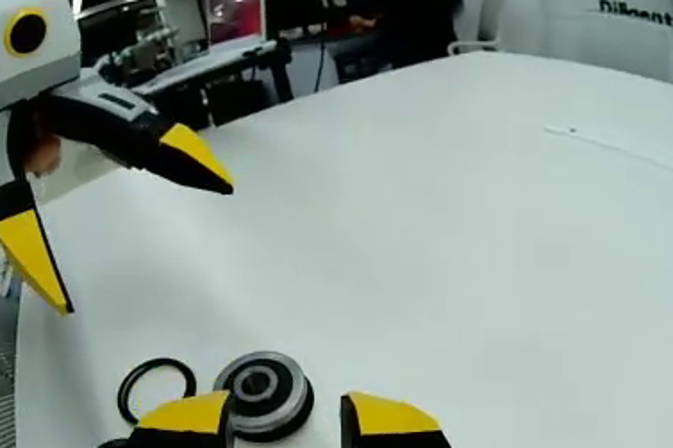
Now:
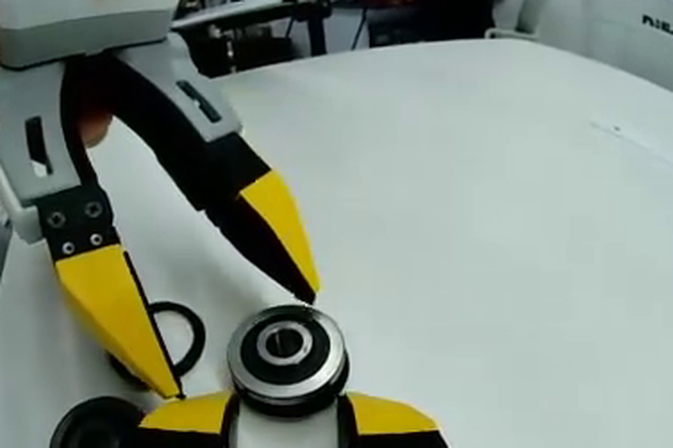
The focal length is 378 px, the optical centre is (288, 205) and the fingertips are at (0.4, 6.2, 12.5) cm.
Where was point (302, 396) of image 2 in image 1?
[271, 424]
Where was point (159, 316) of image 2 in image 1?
[156, 371]
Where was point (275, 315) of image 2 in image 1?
[249, 360]
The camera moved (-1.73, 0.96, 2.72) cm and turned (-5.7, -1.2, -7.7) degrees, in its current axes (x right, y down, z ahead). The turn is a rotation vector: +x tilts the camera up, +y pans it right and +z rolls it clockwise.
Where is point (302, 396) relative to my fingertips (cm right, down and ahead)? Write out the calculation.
Same point in image 1: (271, 424)
Lens distortion: too large to triangulate
Depth ≈ 11.2 cm
Right of the camera ≈ 0.5 cm
Down from the camera ≈ 6.2 cm
From the fingertips = (right, down, depth) − fingertips = (0.5, 6.2, 11.2) − (0.4, 6.2, 12.5) = (0.1, 0.0, -1.3) cm
Between the fingers? yes
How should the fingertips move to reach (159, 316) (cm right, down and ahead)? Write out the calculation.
Same point in image 1: (156, 371)
Lens distortion: too large to triangulate
Depth ≈ 16.6 cm
Right of the camera ≈ -6.1 cm
Down from the camera ≈ 5.3 cm
From the fingertips = (right, down, depth) − fingertips = (-6.1, 5.3, 16.6) − (0.4, 6.2, 12.5) = (-6.5, -0.9, 4.1) cm
Between the fingers? no
